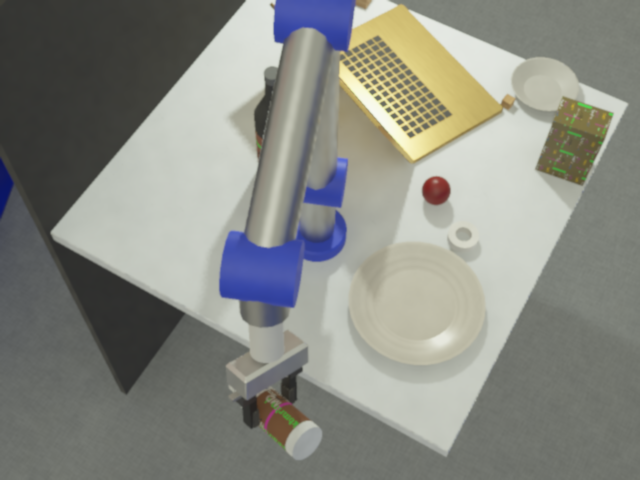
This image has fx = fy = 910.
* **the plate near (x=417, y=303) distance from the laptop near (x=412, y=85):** 0.51 m.
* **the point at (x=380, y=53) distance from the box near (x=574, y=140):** 0.48 m.
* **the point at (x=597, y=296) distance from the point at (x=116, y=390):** 1.41 m.
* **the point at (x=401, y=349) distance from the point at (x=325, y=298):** 0.17 m.
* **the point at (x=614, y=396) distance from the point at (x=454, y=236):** 1.06 m.
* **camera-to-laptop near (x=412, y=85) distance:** 1.92 m.
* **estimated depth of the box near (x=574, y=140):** 1.71 m.
